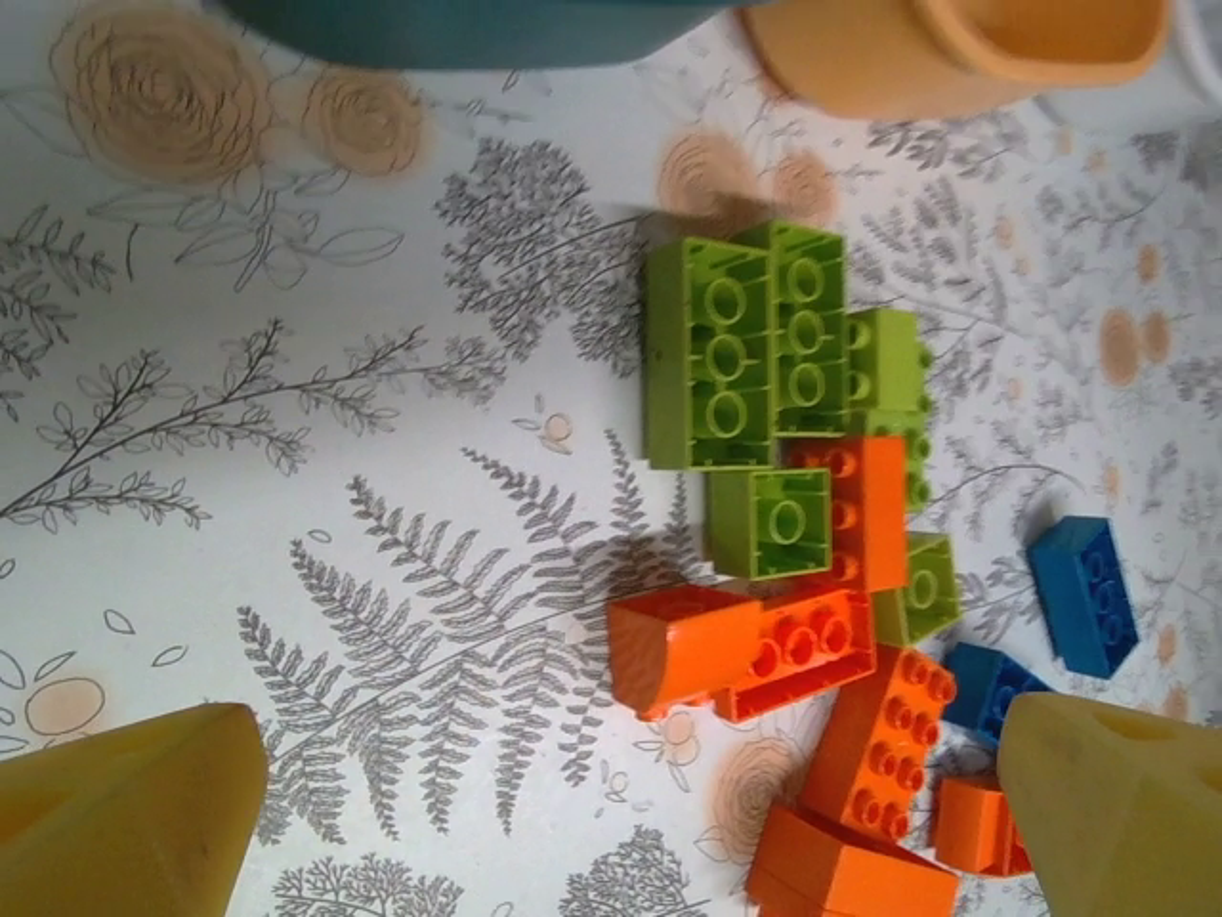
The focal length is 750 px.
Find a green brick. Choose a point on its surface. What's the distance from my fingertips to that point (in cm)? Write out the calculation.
Where the fingertips would meet: pixel (631, 732), depth ≈ 9.4 cm
Green brick: pixel (770, 516), depth ≈ 21.9 cm
Forward = object depth − fingertip depth = 21.9 − 9.4 = 12.5 cm
Right of the fingertips ≈ 4.3 cm
Down from the fingertips ≈ -1.8 cm
Straight-line distance = √(forward² + right² + down²) = √(12.5² + 4.3² + (-1.8)²) = 13.3 cm
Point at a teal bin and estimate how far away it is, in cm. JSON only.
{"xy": [363, 33], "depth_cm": 15.0}
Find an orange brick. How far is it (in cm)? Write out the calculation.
Pixel: (867, 768)
Edges: (849, 825), (911, 650)
Size in pixels = √((911 − 849)² + (825 − 650)²) = 186 px
True size ≈ 6.1 cm
Distance = focal length × true size / size in pixels = 750 × 6.1 / 186 = 24.6 cm
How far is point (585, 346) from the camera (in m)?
0.211
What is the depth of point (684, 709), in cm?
22.9
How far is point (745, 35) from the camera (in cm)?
24.2
